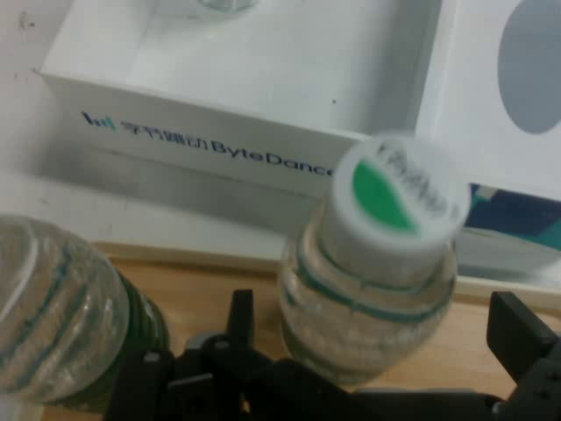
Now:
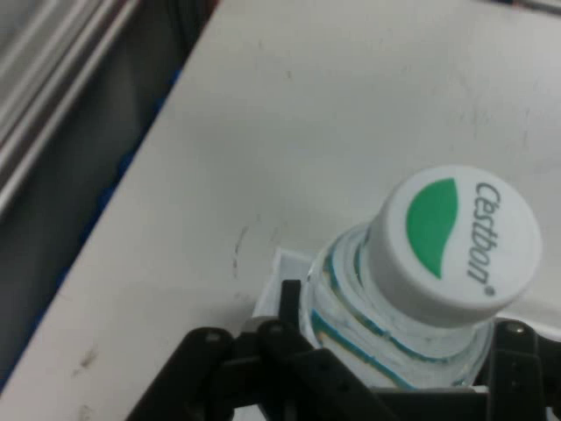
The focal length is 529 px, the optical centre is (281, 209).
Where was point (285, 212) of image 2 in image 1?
out of view
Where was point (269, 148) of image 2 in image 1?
out of view
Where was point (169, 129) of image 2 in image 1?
out of view
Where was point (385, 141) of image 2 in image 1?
out of view
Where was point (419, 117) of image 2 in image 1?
out of view
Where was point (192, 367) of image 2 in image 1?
on the gripper
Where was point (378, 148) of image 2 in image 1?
out of view
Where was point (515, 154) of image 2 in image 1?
out of view
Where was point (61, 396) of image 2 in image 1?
out of view
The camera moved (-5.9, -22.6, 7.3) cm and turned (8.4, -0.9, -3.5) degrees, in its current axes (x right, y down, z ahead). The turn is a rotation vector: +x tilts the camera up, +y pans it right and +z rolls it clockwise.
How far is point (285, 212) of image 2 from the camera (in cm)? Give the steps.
Same point in image 1: out of view, so can't triangulate
Depth by eye ≈ 39.7 cm
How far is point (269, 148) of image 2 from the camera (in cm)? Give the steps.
Same point in image 1: out of view, so can't triangulate
Depth by eye ≈ 42.5 cm
